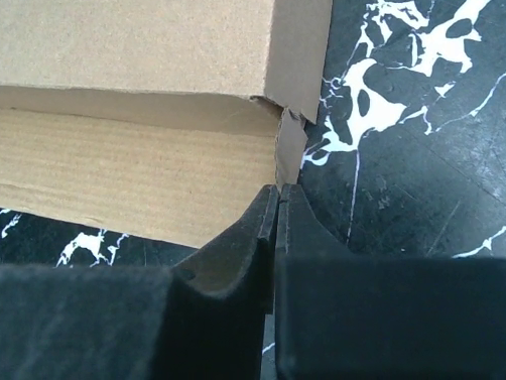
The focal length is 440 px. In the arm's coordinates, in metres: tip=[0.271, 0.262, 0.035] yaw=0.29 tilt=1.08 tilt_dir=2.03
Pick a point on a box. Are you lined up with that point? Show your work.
Box: pixel (98, 68)
Where the gripper would land if lowered straight down: (294, 196)
Gap right in the image ≈ -0.047 m
Gap up in the image ≈ 0.038 m
Image right, in the arm's axes = (cos(yaw), sin(yaw)) = (cos(0.29), sin(0.29)) = (0.958, 0.286)
Image up, in the arm's axes = (-sin(yaw), cos(yaw)) = (-0.286, 0.958)
Move = gap right × image right + gap up × image up = -0.047 × (0.958, 0.286) + 0.038 × (-0.286, 0.958) = (-0.056, 0.023) m
Goal = tip + move = (0.271, 0.262) + (-0.056, 0.023) = (0.215, 0.285) m
Length of the move = √((-0.056)² + 0.023²) = 0.061 m
Lined up (within 0.02 m)? 0.061 ≥ 0.02, so no
